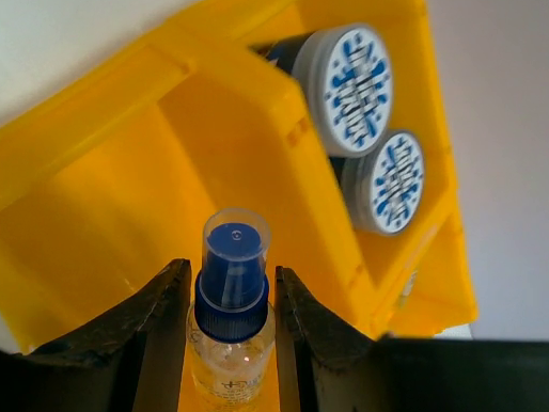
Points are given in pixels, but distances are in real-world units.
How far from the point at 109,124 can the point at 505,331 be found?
0.570 metres

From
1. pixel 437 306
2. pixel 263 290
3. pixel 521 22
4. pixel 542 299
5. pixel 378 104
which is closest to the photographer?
pixel 263 290

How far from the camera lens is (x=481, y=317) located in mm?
563

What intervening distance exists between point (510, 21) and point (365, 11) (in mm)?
128

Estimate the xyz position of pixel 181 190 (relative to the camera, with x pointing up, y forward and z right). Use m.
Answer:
(0.008, 0.223, -0.050)

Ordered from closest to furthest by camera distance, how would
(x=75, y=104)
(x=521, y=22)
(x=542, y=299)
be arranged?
(x=75, y=104), (x=521, y=22), (x=542, y=299)

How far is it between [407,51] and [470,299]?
0.218 meters

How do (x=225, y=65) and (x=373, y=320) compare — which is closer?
(x=225, y=65)

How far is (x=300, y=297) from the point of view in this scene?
0.109 m

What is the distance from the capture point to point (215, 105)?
0.177 m

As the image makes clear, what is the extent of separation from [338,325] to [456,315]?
0.329 metres

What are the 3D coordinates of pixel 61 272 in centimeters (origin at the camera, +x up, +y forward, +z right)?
(-3.1, 18.5, -9.8)

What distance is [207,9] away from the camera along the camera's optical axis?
0.188 m

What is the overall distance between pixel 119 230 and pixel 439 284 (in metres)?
0.272

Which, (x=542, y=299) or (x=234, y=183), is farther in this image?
(x=542, y=299)

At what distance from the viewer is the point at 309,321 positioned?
0.091m

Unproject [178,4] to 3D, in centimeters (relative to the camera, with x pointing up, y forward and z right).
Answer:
(10.1, 21.2, -4.8)

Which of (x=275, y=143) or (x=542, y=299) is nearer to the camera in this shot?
(x=275, y=143)

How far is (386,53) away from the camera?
0.226 m

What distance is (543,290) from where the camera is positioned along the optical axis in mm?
461

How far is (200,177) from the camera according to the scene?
221 mm

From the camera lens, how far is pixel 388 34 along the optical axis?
0.798ft

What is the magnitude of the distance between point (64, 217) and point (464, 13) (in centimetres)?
30.2
